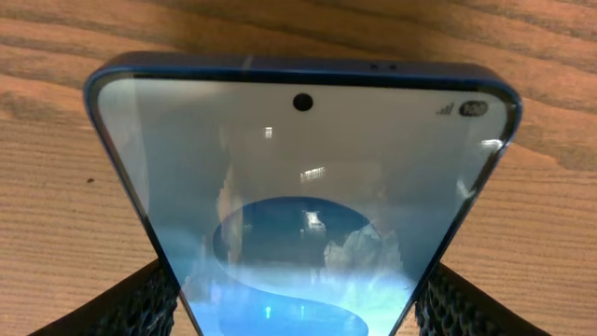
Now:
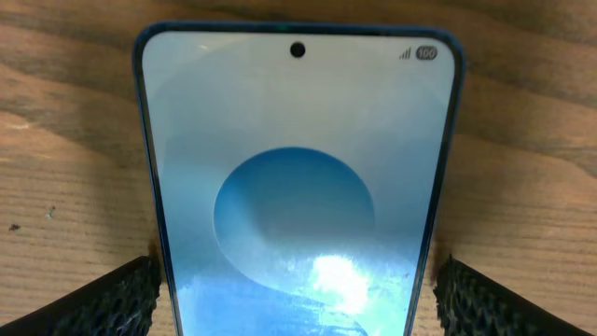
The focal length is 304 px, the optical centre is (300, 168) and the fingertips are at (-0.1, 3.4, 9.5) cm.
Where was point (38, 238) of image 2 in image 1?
[106, 189]
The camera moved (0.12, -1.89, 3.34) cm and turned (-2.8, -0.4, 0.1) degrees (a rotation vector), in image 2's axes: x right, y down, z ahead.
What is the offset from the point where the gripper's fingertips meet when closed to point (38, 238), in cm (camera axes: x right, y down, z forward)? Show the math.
Match in image 1: (106, 189)
Lens distortion: small
Corrected for the turn = (106, 189) rotated by (2.8, 0.4, -0.1) degrees = (109, 174)
Parallax in x = 109 - 38 = 71 px
Pixels from centre = 109 - 300 = -191 px
Depth = (focal length × move right - pixels from centre × move ahead) / parallax = (304 × 0.12 - (-191) × 3.34) / 71 = (36.48 - (-637.94)) / 71 = 674.42 / 71 = 9.5 cm
Right of the camera = (x - centre x) × depth / focal length = (38 - 300) × 9.5 / 304 = -8.2 cm
Down from the camera = (y - centre y) × depth / focal length = (238 - 168) × 9.5 / 304 = 2.2 cm
From the fingertips = (right, down, depth) - fingertips = (-8.2, 2.2, 9.5) - (-0.1, 3.4, 9.5) = (-8.1, -1.2, 0.0) cm
Would closing now pinch that exact spot? no
